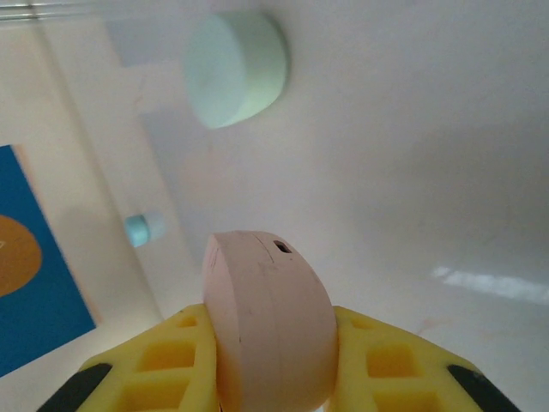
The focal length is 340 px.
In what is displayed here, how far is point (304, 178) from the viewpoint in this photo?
0.155m

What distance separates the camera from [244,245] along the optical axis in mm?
86

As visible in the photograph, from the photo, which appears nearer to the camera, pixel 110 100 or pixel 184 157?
pixel 184 157

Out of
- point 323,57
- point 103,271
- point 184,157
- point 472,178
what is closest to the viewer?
point 472,178

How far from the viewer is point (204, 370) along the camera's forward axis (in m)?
0.066

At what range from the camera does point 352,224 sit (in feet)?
0.461

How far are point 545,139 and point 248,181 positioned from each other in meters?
0.145

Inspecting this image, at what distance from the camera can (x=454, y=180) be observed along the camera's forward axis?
99mm

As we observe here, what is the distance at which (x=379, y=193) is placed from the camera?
12.3 centimetres

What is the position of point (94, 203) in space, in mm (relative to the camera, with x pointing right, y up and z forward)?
(-387, 2, 730)

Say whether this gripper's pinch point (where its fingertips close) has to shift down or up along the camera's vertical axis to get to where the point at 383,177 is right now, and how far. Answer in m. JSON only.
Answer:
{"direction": "up", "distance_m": 0.044}

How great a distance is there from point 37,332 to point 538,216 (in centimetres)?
84.0

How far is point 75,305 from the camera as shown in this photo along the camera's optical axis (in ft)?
2.330

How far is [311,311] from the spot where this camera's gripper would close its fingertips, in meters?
0.023

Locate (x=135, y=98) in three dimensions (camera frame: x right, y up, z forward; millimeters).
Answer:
(-129, 101, 318)

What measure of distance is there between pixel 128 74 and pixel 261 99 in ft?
0.759

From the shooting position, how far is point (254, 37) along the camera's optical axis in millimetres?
124

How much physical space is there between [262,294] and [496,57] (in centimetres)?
7.8

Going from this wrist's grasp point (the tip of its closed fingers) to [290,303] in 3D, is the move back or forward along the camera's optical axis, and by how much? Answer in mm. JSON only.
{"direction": "back", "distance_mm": 20}

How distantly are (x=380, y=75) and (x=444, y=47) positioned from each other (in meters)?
0.021

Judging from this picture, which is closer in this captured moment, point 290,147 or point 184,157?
point 290,147

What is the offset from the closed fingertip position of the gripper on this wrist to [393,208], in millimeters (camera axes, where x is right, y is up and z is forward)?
(42, 33, 27)

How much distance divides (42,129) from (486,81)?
2.621ft

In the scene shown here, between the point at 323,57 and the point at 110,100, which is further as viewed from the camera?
the point at 110,100

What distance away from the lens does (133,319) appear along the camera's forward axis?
30.48 inches

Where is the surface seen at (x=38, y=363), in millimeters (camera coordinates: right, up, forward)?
(-474, -322, 675)

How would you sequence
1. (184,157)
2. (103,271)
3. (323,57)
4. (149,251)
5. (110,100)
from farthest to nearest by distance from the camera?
1. (103,271)
2. (149,251)
3. (110,100)
4. (184,157)
5. (323,57)
